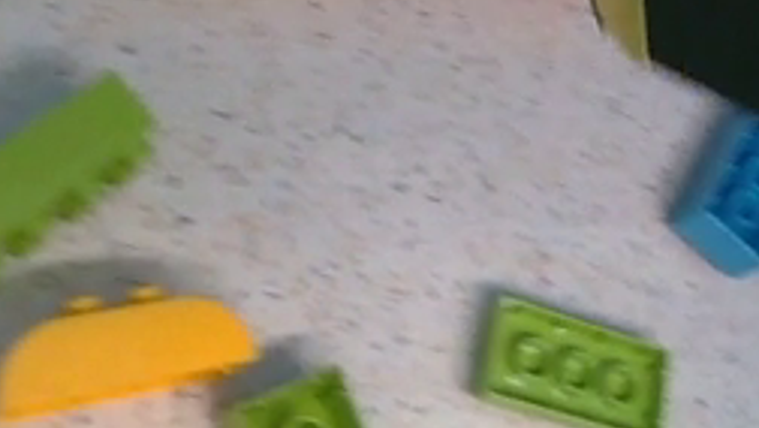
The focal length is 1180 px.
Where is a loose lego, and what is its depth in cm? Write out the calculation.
Pixel: (573, 366)
Edges: (557, 417), (587, 316)
Apparent size = sqrt((587 - 557)**2 + (417 - 316)**2) = 105 px
Real size ~ 3.3 cm
Depth = focal length * real size / apparent size = 1180 * 3.3 / 105 = 37.1 cm
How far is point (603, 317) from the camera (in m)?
0.391
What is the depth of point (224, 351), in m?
0.296
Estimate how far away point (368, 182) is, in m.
0.367
